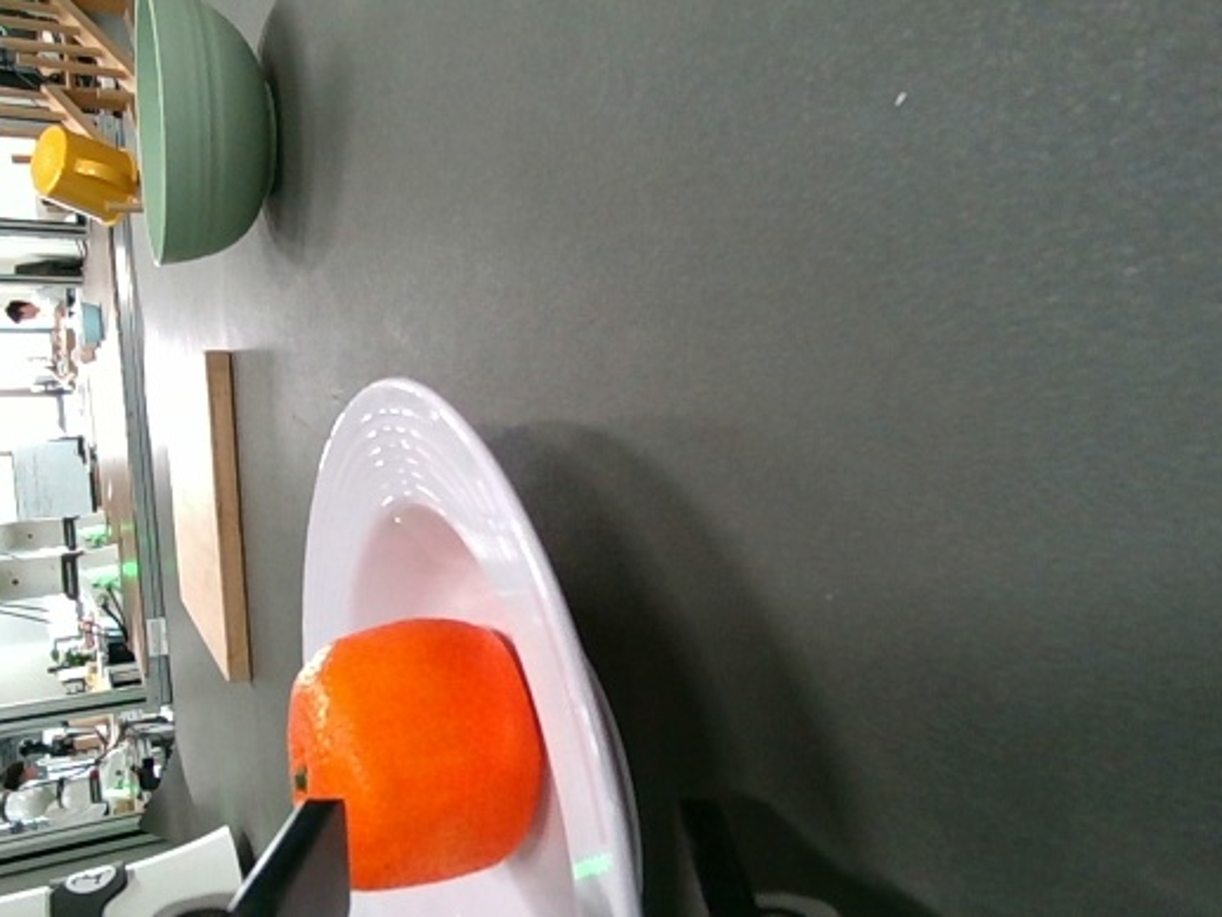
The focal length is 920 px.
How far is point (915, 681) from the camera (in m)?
0.13
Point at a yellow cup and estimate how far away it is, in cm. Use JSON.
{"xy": [81, 173], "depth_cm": 82.9}
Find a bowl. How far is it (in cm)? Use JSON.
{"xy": [206, 133], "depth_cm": 41.1}
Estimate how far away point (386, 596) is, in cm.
27.6
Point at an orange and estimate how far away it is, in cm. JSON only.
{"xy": [412, 717], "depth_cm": 19.7}
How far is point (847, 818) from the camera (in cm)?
14.6
